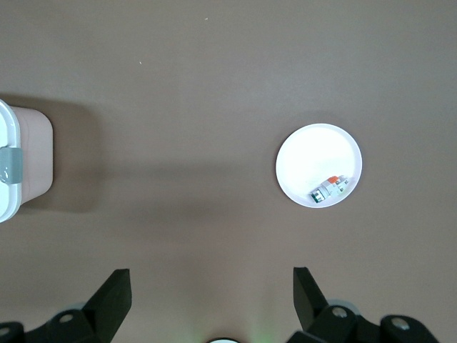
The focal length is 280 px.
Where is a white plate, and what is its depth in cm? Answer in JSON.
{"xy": [319, 151], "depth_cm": 60.6}
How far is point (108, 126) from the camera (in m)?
0.620
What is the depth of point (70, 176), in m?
0.644
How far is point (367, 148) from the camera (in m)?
0.602
